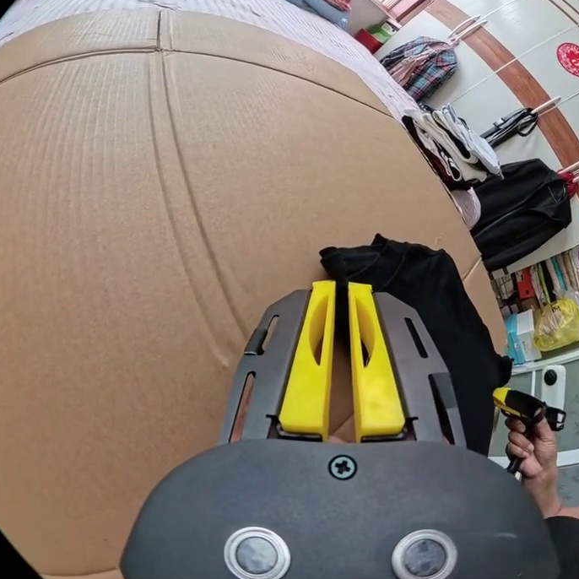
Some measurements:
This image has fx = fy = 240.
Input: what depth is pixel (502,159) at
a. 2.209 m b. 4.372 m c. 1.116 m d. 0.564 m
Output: c
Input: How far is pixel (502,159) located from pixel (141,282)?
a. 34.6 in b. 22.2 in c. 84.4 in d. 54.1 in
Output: c
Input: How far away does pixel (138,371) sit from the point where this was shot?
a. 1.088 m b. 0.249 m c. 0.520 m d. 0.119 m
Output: d
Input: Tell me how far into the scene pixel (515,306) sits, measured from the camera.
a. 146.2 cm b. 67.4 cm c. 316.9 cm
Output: a
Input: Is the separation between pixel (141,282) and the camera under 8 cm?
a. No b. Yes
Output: a
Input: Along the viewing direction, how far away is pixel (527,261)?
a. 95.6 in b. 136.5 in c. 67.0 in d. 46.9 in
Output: d
